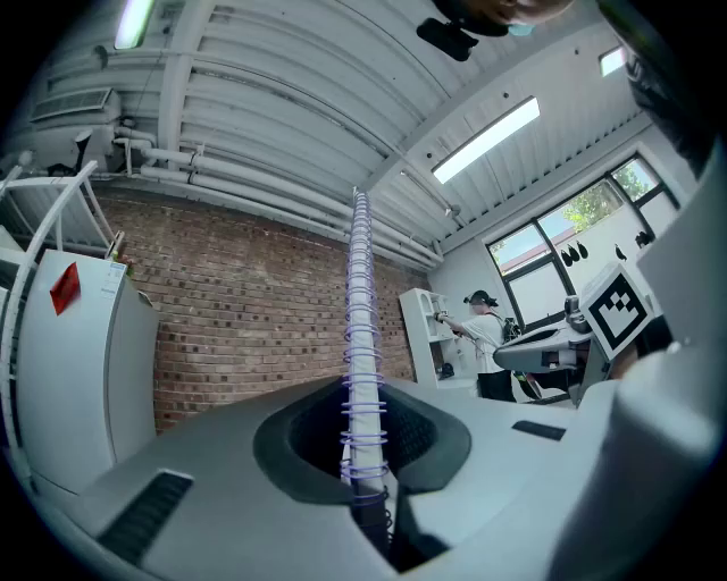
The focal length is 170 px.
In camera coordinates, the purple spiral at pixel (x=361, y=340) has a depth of 0.10 m.
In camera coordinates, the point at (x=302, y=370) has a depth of 1.16 m.
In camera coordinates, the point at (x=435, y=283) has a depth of 2.94 m.
